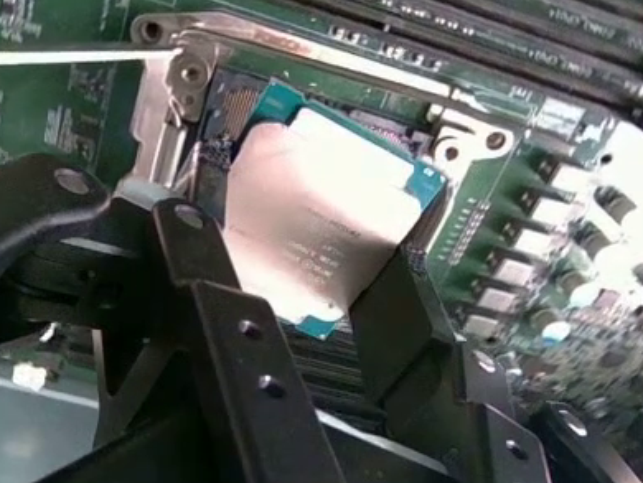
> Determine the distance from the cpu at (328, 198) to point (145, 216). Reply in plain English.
Estimated: 1.8 inches.
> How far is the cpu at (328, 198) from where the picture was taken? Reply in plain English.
It's roughly 5.7 inches from the lens.
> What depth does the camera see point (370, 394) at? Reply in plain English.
Estimated at 5.4 inches.
